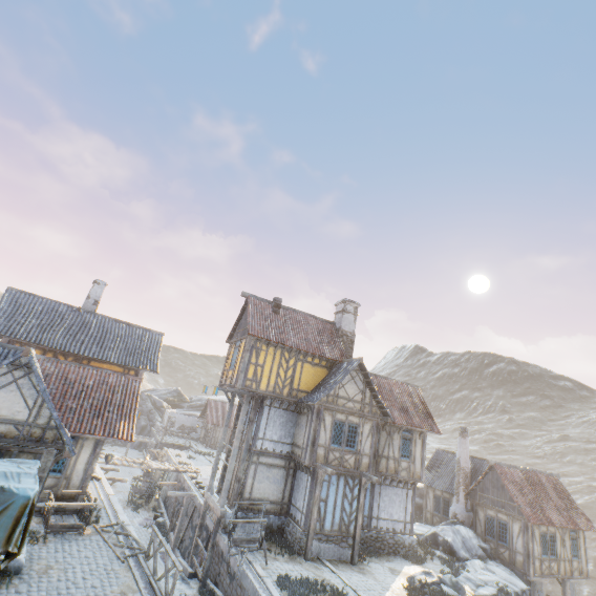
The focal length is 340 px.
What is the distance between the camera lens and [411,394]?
24483 mm

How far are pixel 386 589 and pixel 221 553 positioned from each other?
7785mm

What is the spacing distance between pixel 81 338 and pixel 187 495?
489 inches

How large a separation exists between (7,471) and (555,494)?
110ft

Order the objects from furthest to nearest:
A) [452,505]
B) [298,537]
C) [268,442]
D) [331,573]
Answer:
[452,505]
[268,442]
[298,537]
[331,573]

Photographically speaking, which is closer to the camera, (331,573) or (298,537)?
(331,573)

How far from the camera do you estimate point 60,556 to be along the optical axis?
38.9 ft

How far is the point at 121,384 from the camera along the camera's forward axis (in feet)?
62.0

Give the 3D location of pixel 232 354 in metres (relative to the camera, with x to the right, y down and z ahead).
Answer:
(-4.24, 3.66, 21.47)

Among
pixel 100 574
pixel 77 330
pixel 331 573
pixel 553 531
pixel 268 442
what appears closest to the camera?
pixel 100 574

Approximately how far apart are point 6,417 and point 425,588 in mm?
18649

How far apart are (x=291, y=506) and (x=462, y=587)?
8.74m

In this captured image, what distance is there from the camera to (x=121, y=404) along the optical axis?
1807cm

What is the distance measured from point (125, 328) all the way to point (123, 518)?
12526 mm

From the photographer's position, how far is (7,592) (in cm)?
951

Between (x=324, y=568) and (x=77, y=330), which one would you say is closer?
(x=324, y=568)

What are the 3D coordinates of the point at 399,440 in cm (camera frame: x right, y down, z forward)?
(627, 896, 2155)

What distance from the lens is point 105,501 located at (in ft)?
58.9

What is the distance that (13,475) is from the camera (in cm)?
924

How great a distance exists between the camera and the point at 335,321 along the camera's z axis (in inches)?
993

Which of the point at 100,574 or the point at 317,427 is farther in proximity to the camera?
the point at 317,427

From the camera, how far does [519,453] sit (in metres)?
74.6

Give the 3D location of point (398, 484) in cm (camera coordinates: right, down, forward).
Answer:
(611, 1153, 2131)
